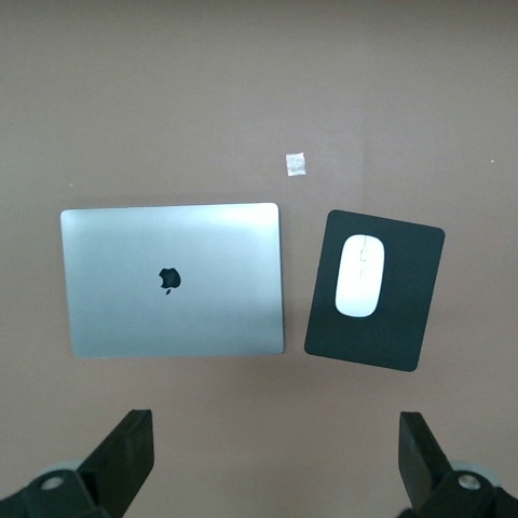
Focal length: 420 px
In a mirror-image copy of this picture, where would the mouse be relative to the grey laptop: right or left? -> left
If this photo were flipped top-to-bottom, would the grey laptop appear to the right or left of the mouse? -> left
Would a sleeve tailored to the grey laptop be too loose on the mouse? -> yes
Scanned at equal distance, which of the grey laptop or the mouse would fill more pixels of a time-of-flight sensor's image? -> the grey laptop
